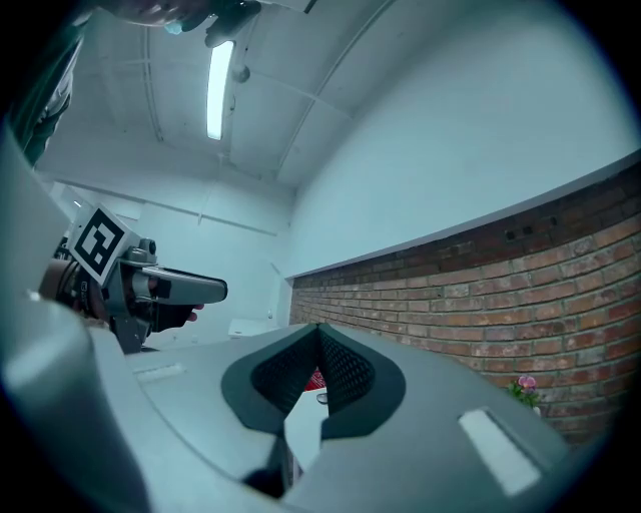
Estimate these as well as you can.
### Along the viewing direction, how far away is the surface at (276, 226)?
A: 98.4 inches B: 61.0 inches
A

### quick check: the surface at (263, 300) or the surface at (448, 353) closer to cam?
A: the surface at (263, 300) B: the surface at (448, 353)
B

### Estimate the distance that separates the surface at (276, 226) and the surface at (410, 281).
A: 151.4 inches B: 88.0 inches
B

